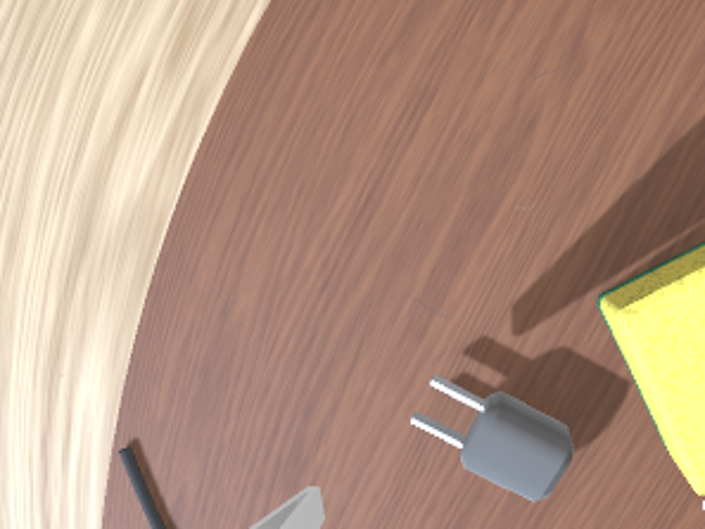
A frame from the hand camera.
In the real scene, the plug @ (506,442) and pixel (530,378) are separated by 0.026 metres, point to point.
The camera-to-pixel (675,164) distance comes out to 0.140 metres.
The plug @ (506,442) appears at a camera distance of 0.136 metres.
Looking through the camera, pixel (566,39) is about 0.146 metres away.
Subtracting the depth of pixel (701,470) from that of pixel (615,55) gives 0.032 metres.
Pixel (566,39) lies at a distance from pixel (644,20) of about 0.025 metres.
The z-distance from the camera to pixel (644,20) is 0.139 metres.
